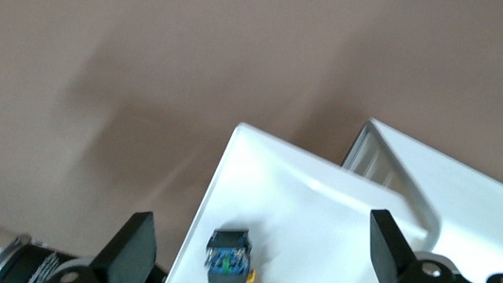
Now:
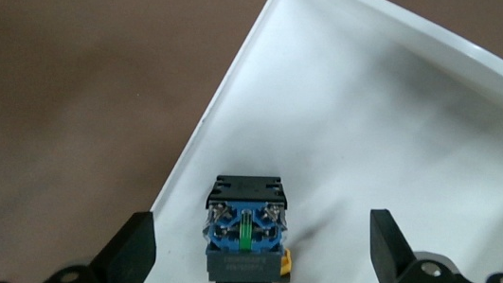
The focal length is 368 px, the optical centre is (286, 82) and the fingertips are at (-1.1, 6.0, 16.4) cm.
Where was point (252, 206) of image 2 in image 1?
[228, 250]
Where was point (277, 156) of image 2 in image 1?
[246, 218]
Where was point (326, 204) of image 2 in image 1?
[276, 244]
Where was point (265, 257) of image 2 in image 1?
[237, 276]
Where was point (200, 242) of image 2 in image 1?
[205, 268]
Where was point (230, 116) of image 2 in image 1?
[218, 199]
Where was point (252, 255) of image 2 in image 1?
[230, 275]
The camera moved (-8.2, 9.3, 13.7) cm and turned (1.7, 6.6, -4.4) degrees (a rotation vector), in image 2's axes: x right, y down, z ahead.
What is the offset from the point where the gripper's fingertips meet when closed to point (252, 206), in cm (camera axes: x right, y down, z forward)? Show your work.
Same point in image 1: (228, 250)
Lens distortion: small
Without the rotation = (228, 250) rotated by (-1.7, -6.6, 4.4) degrees = (169, 261)
Shift in x = 169 − 252 = -83 px
Pixels from centre = 169 − 286 = -117 px
Depth = (focal length × move right − pixels from centre × move ahead) ÷ shift = (368 × (-8.2) − (-117) × 13.7) ÷ (-83) = (-3017.6 − (-1602.9)) ÷ (-83) = -1414.7 ÷ (-83) = 17.0 cm
Right of the camera = (x − centre x) × depth ÷ focal length = (252 − 286) × 17.0 ÷ 368 = -1.6 cm
Down from the camera = (y − centre y) × depth ÷ focal length = (206 − 82) × 17.0 ÷ 368 = 5.7 cm
Offset = (right, down, depth) − fingertips = (-1.6, 5.7, 17.0) − (-1.1, 6.0, 16.4) = (-0.5, -0.3, 0.6) cm
Would closing now pinch that exact spot? maybe
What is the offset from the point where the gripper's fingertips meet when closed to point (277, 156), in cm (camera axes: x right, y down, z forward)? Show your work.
Same point in image 1: (246, 218)
Lens distortion: small
Without the rotation = (246, 218) rotated by (-1.7, -6.6, 4.4) degrees = (190, 228)
Shift in x = 190 − 277 = -87 px
Pixels from centre = 190 − 286 = -96 px
Depth = (focal length × move right − pixels from centre × move ahead) ÷ shift = (368 × (-8.2) − (-96) × 13.7) ÷ (-87) = (-3017.6 − (-1315.2)) ÷ (-87) = -1702.4 ÷ (-87) = 19.6 cm
Right of the camera = (x − centre x) × depth ÷ focal length = (277 − 286) × 19.6 ÷ 368 = -0.5 cm
Down from the camera = (y − centre y) × depth ÷ focal length = (156 − 82) × 19.6 ÷ 368 = 3.9 cm
Offset = (right, down, depth) − fingertips = (-0.5, 3.9, 19.6) − (-1.1, 6.0, 16.4) = (0.6, -2.1, 3.2) cm
Would closing now pinch that exact spot? no
